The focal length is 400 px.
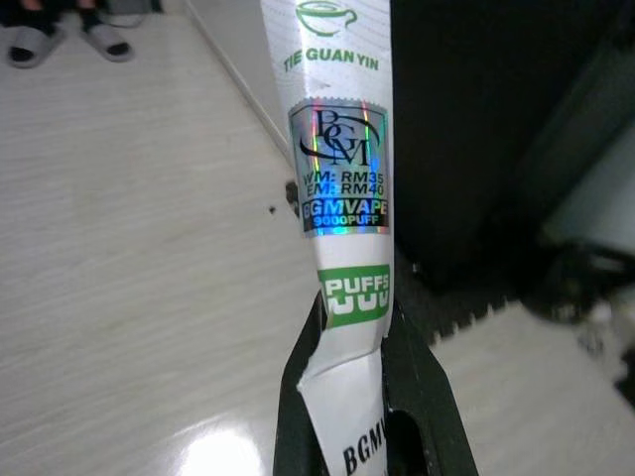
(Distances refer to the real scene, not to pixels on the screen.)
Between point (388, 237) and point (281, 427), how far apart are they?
0.037 m

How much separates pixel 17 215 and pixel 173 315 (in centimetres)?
53.6

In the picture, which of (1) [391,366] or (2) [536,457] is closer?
(1) [391,366]

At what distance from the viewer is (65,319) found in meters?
0.886

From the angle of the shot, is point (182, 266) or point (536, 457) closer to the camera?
point (536, 457)

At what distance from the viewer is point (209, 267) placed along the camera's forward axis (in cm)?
97.1

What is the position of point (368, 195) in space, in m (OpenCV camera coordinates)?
(0.009, -0.007, 0.068)

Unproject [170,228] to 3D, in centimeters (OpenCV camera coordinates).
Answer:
(-37.9, -1.7, 103.5)

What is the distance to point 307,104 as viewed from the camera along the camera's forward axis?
68 millimetres

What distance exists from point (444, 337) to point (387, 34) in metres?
0.942

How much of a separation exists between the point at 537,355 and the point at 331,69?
1023mm

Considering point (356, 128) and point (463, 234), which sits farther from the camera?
point (463, 234)

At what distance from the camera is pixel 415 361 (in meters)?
0.071

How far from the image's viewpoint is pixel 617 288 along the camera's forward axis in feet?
3.053

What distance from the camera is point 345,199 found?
0.219 ft

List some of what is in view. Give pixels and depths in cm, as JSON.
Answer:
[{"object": "shiny holographic sticker", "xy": [337, 179], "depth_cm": 6.7}]

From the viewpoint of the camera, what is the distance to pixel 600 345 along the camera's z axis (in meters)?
0.931

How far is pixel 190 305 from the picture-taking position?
0.912m
